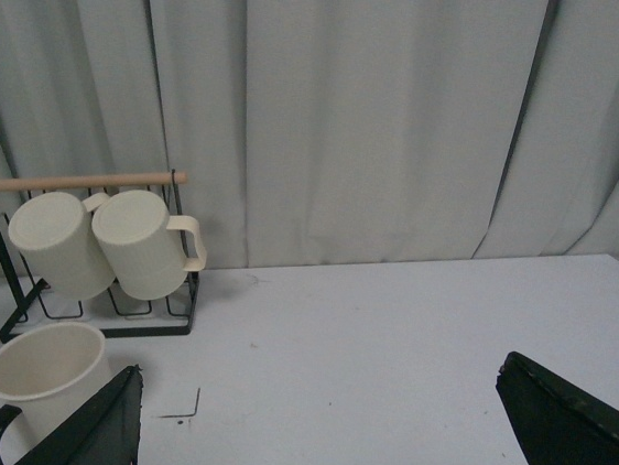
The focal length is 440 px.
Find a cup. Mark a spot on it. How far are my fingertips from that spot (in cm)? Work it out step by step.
Where the fingertips would meet: pixel (301, 368), depth ≈ 10.0 cm
Cup: pixel (136, 230), depth ≈ 41.9 cm
Ahead = object depth - fingertip depth = 41.9 - 10.0 = 31.9 cm
Right of the fingertips ≈ -13.3 cm
Down from the fingertips ≈ -6.0 cm
Distance = √(ahead² + right² + down²) = √(31.9² + (-13.3)² + (-6.0)²) = 35.1 cm
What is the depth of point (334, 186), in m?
0.566
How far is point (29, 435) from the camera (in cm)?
34.9
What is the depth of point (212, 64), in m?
0.469
